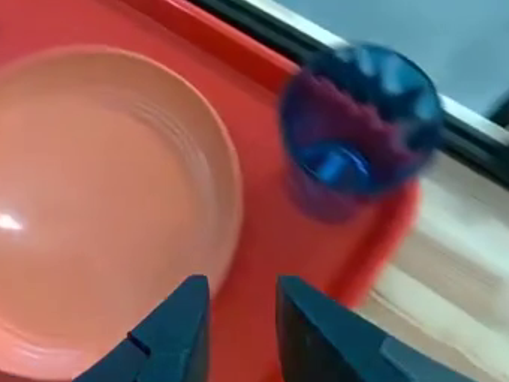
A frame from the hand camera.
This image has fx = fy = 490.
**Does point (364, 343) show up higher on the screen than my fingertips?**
no

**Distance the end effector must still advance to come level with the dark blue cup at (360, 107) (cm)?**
roughly 21.8 centimetres

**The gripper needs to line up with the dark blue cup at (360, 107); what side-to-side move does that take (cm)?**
9.1 centimetres right

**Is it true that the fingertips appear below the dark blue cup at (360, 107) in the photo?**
yes

